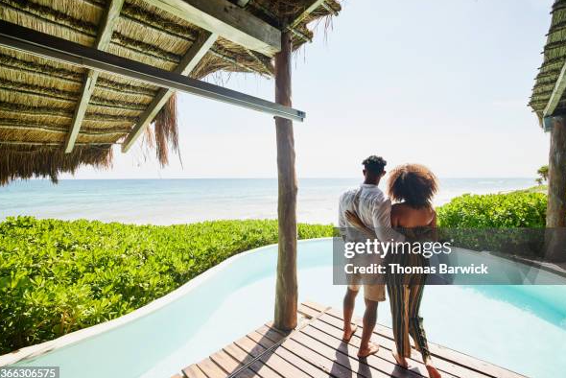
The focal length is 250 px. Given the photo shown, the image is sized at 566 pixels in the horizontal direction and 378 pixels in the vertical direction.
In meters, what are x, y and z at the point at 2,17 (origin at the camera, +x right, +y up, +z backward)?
(-2.40, 1.46, -2.10)

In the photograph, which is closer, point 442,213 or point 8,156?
point 8,156

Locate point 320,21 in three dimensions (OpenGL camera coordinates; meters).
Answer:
(0.46, 2.03, -3.03)

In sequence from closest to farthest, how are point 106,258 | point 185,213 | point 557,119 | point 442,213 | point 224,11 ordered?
point 224,11 → point 106,258 → point 557,119 → point 442,213 → point 185,213

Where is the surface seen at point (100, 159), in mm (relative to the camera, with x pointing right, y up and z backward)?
(-3248, 517, -4370)

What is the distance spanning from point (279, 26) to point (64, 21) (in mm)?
2109

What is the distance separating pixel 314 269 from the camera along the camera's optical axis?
757 centimetres

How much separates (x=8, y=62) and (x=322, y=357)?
437 centimetres

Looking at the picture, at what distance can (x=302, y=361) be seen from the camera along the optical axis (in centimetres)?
257

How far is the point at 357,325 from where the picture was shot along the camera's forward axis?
10.3 feet

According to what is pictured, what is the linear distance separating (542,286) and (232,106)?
6654mm

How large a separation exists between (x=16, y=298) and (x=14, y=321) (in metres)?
0.22

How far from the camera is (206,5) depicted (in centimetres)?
203

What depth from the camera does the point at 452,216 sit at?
7102 mm

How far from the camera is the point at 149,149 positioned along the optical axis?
4072 mm

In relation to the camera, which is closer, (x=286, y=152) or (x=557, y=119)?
(x=286, y=152)

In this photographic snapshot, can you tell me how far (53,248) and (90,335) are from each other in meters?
1.95

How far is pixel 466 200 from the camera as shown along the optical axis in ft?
24.0

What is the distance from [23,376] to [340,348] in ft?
10.3

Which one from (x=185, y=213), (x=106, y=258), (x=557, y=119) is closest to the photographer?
(x=106, y=258)

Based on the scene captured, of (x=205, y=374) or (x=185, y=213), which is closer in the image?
(x=205, y=374)

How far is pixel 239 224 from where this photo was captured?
336 inches

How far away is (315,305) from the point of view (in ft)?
12.6
